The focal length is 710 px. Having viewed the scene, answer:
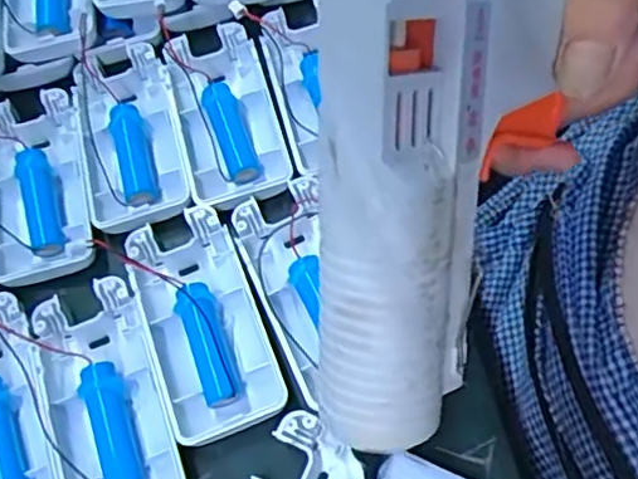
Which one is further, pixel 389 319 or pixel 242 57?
pixel 242 57

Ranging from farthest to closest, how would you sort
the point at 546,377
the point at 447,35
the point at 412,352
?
the point at 546,377
the point at 412,352
the point at 447,35

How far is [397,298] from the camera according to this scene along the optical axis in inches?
7.90

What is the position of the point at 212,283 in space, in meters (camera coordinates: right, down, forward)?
(-0.045, 0.019, 0.301)

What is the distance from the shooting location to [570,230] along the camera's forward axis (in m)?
0.333

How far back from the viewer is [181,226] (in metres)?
0.312

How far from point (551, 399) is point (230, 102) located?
0.656ft

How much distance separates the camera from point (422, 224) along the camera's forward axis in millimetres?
194

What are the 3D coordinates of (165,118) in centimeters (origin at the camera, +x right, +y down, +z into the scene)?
(-6.9, -5.4, 32.1)

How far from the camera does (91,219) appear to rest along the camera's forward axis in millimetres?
302

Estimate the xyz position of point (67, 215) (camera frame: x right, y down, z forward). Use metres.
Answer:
(-0.111, -0.011, 0.315)

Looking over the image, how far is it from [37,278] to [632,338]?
23.6 centimetres

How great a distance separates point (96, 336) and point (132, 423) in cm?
4.2

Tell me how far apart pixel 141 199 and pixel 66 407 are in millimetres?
92

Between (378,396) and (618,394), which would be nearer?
(378,396)

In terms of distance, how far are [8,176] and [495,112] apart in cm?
22.8

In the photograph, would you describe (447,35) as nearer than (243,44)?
Yes

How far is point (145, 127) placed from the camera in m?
0.325

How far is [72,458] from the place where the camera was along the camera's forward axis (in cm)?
26.7

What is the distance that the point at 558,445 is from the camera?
32.2 cm

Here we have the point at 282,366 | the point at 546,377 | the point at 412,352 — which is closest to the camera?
the point at 412,352

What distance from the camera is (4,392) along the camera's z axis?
278mm

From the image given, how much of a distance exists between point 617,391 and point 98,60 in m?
0.278
